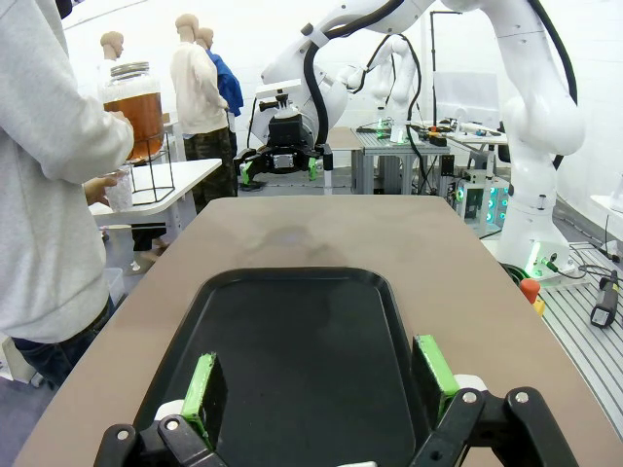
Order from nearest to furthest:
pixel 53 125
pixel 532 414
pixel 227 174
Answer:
pixel 532 414 → pixel 53 125 → pixel 227 174

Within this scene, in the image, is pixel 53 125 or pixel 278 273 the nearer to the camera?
pixel 53 125

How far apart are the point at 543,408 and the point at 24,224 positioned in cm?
56.6

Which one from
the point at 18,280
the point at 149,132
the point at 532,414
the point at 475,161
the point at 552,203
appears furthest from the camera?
the point at 475,161

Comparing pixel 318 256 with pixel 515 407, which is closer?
pixel 515 407

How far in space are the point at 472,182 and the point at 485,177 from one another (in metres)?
0.153

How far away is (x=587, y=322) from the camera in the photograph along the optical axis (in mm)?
558

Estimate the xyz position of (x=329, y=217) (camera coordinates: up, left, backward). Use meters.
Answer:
(0.074, -0.022, -0.744)

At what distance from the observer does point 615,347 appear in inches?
18.86

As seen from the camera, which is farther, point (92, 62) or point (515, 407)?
point (92, 62)

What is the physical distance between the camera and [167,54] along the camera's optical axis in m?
3.382

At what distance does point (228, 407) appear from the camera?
31.2 cm

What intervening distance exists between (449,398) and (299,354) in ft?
0.986

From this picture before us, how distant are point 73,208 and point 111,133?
0.137 m

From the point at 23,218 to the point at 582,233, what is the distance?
3.704 meters

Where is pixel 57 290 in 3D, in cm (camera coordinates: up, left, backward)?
(-5.8, 39.5, -42.8)

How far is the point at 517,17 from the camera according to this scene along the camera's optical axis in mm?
439

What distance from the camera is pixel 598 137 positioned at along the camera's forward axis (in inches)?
91.40

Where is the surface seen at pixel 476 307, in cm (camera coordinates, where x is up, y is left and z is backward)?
(-7.6, -21.5, -44.4)

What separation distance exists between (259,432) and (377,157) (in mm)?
2807

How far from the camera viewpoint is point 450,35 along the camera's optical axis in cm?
332.8

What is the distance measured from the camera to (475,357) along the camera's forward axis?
0.362 m

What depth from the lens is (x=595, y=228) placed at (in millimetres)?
2617
